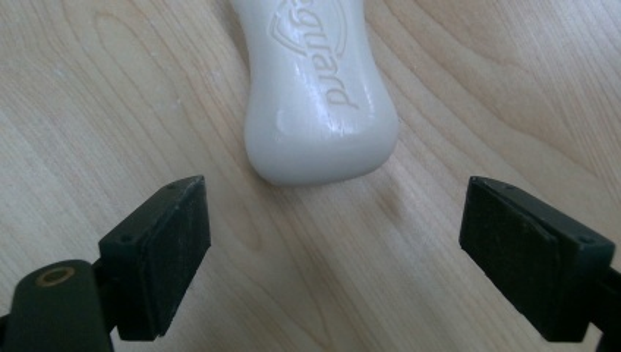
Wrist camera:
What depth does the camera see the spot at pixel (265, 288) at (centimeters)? Roughly 12.1 cm
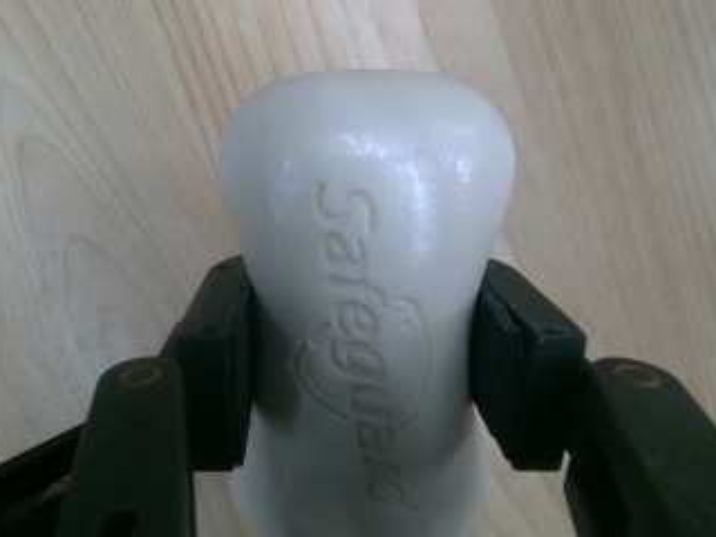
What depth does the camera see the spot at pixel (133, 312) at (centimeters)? Roughly 13.3 cm
